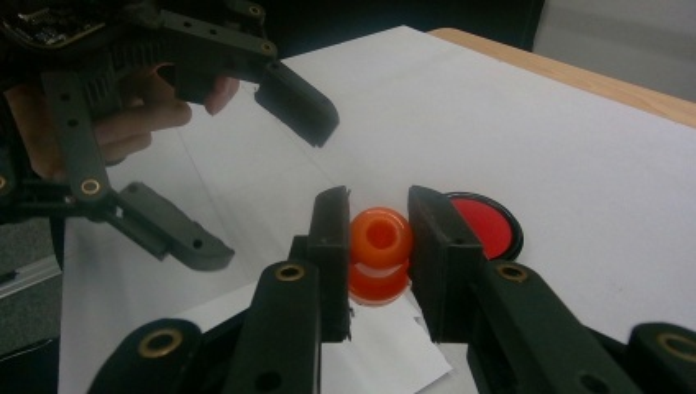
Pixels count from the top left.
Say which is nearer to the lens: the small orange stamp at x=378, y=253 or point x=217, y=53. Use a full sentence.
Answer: Looking at the small orange stamp at x=378, y=253 and point x=217, y=53, what sits nearer the lens is the small orange stamp at x=378, y=253.
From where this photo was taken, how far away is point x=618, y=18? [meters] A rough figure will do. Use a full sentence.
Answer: The z-distance from the camera to point x=618, y=18 is 1.29 meters.
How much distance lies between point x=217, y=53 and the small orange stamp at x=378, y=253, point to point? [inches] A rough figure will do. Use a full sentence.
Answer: The direct distance between point x=217, y=53 and the small orange stamp at x=378, y=253 works out to 5 inches.
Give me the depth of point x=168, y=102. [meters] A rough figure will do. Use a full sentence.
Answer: The z-distance from the camera to point x=168, y=102 is 0.19 meters.
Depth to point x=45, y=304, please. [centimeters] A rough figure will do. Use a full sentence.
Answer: The camera sees point x=45, y=304 at a depth of 108 centimeters.
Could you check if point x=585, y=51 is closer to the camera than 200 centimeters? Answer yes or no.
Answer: yes
